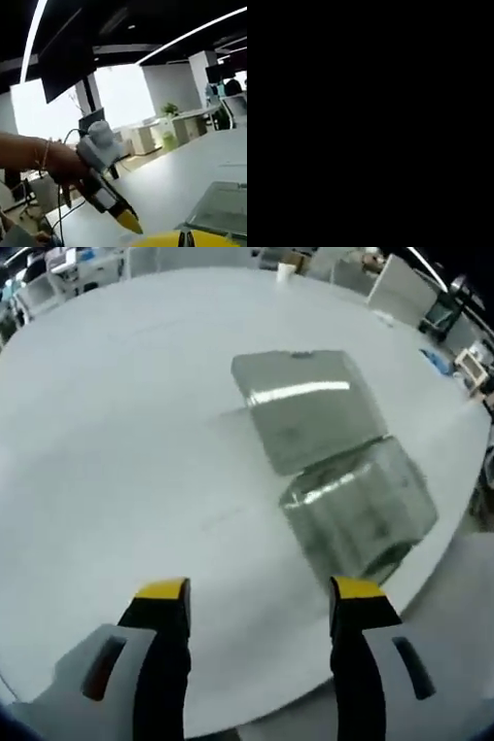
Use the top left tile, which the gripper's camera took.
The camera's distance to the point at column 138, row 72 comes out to five hundred seventy-three centimetres.
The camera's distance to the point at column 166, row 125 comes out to four hundred forty-nine centimetres.
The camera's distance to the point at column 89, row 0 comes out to two hundred seventy-five centimetres.
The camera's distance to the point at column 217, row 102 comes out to four hundred thirty-six centimetres.
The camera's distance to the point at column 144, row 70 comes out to five hundred fifty-seven centimetres.
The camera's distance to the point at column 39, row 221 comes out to two hundred sixty-six centimetres.
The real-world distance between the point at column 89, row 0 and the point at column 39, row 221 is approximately three hundred thirty-six centimetres.
